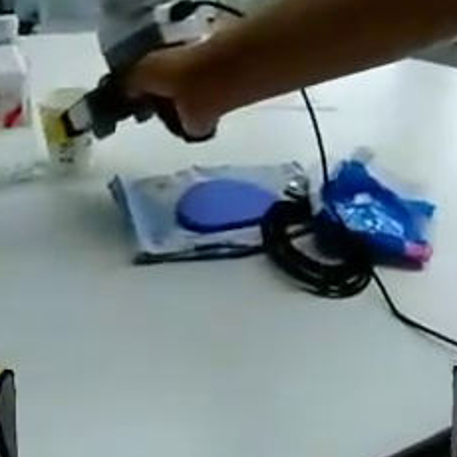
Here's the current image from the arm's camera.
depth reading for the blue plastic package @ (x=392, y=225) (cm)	38.6
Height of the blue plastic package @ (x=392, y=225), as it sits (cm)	6.6
